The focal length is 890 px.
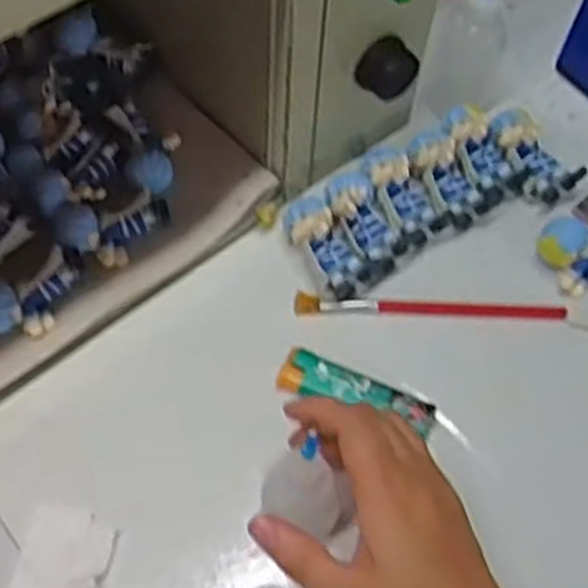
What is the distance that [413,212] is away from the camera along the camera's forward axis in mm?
501

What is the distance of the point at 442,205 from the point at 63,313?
0.721 feet

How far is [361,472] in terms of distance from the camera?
37.4 cm

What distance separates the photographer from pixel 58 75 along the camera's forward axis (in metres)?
0.50

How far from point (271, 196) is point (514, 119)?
0.499ft

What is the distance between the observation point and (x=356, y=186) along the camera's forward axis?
501 millimetres

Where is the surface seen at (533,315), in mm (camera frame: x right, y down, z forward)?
(128, 11, 492)

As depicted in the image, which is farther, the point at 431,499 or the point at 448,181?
the point at 448,181

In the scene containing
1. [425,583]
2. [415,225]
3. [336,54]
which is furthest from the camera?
[415,225]

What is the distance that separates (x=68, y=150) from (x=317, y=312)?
0.17 m

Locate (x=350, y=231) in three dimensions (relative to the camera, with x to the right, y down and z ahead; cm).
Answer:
(3.1, -3.5, 49.7)

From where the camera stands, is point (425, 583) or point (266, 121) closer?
point (425, 583)

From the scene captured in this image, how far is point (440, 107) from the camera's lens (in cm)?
55.1

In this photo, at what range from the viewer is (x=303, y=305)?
1.598 feet

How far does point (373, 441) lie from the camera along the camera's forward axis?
383mm

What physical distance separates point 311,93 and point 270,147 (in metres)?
0.04

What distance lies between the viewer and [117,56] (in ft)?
1.69

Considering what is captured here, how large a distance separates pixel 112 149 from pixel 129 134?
1.3 centimetres

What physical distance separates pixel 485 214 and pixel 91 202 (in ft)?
0.72

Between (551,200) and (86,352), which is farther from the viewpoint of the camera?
(551,200)

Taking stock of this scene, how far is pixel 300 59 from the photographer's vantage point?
16.85 inches

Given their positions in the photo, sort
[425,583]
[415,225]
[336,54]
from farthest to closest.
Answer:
[415,225] → [336,54] → [425,583]

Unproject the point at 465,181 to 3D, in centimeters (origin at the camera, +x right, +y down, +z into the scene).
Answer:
(9.6, -6.4, 51.0)
